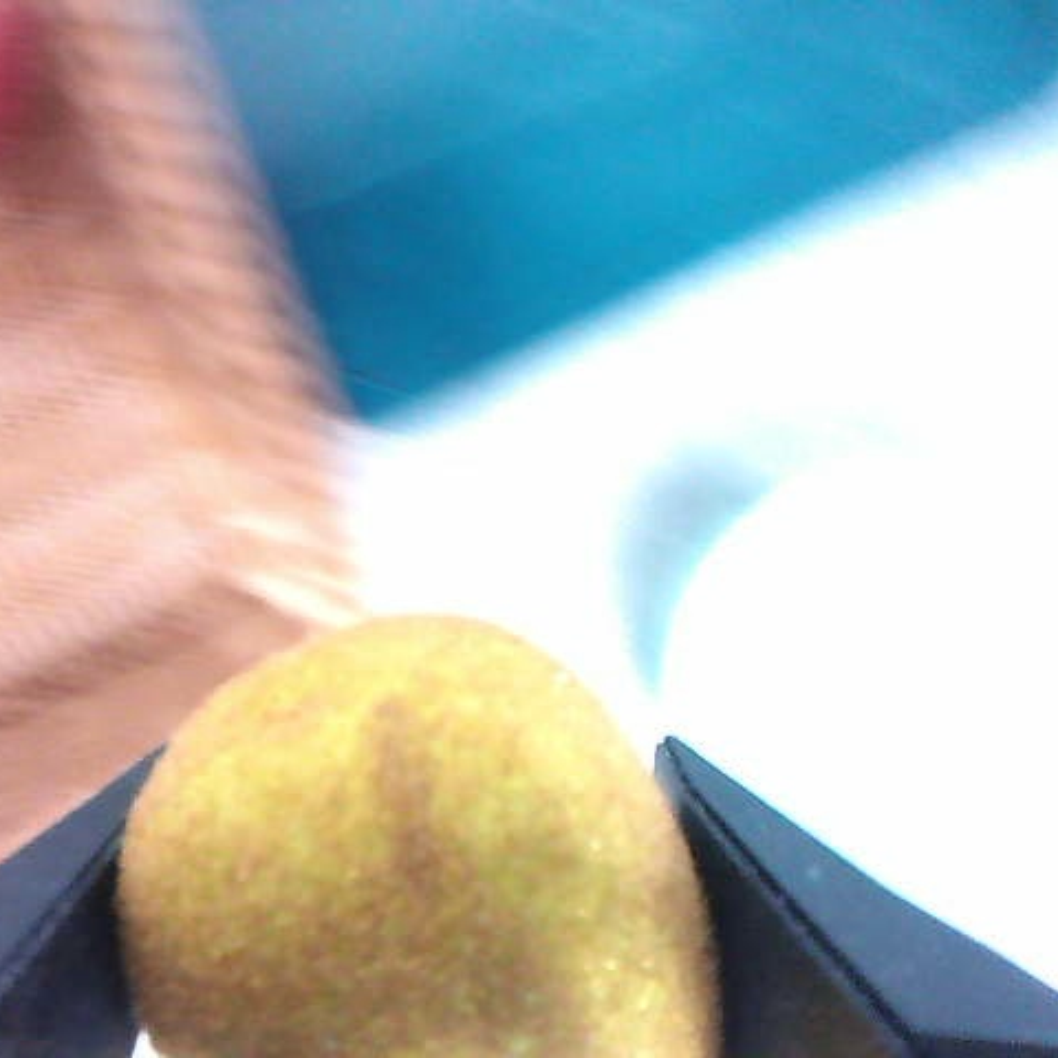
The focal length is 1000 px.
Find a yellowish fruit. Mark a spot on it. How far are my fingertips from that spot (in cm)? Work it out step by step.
Where the fingertips would meet: pixel (432, 771), depth: about 12.3 cm
Yellowish fruit: pixel (422, 847), depth: about 8.2 cm
Ahead = object depth - fingertip depth = 8.2 - 12.3 = -4.1 cm
Right of the fingertips: about -0.1 cm
Down from the fingertips: about -0.4 cm
Total distance = sqrt(ahead^2 + right^2 + down^2) = sqrt((-4.1)^2 + (-0.1)^2 + (-0.4)^2) = 4.1 cm
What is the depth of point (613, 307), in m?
0.29
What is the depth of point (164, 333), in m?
0.25
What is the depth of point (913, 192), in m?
0.30
